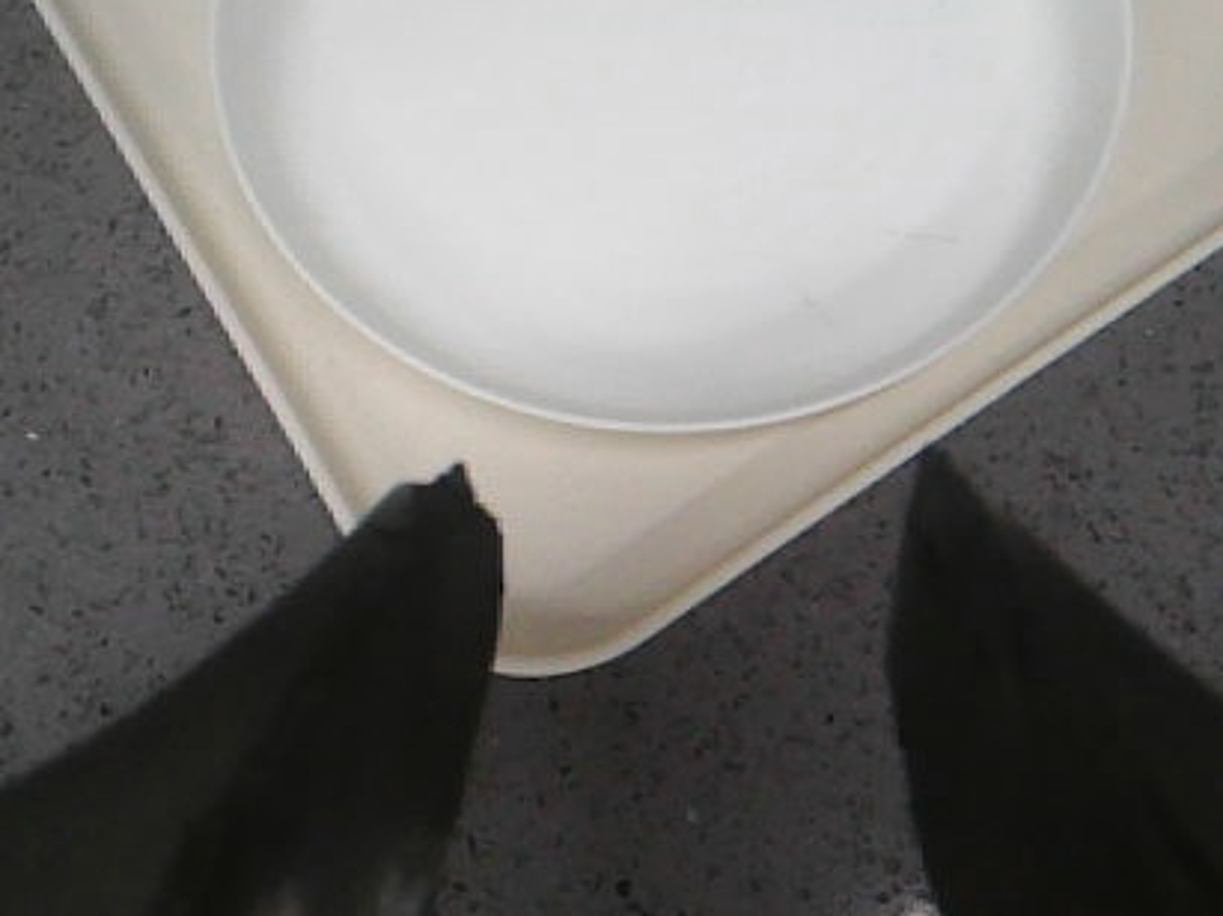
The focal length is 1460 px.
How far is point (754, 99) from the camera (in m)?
0.31
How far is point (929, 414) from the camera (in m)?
0.28
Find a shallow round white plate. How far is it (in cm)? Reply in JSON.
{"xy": [673, 1], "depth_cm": 31.7}
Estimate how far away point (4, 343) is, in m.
0.29
